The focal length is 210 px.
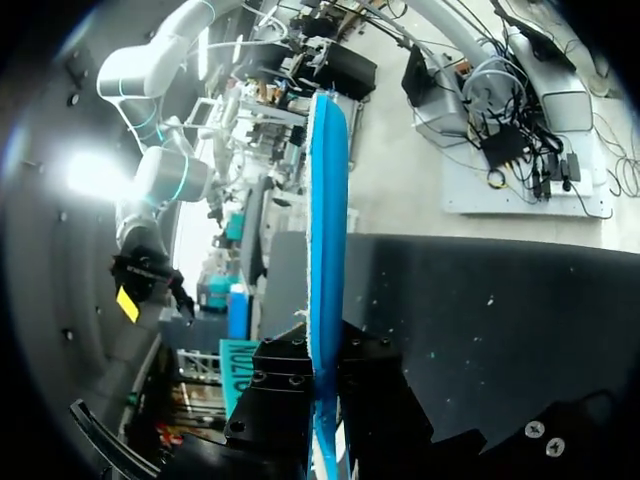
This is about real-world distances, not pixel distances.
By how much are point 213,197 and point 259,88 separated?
1.40 metres

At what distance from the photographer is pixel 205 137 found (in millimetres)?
1039

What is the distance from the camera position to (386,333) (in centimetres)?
19.5

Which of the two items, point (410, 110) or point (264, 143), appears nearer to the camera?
point (410, 110)

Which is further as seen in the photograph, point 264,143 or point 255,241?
point 264,143

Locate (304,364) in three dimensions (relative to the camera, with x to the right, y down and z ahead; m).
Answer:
(-0.009, 0.047, 0.075)

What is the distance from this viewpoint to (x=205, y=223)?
439.9 cm

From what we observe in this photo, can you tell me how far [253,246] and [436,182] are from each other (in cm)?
110.1

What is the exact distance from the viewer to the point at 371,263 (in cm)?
23.6

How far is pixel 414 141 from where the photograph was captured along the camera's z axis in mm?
1098

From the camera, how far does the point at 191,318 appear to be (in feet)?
0.78

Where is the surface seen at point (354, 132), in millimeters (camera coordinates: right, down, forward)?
(258, -1028, 1713)

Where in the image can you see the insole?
[327,200]

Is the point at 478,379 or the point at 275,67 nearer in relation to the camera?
the point at 478,379

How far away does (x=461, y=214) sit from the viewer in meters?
0.80

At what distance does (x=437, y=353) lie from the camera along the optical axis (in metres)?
0.14

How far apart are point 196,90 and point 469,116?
17.266 ft

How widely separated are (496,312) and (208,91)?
550.0 centimetres
